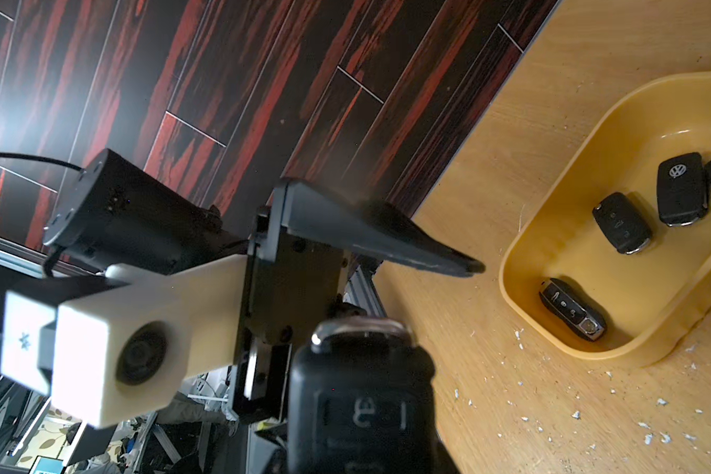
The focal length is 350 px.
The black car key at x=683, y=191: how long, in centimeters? 6.5
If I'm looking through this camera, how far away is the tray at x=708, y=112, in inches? 12.6
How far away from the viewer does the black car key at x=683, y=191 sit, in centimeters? 31.7
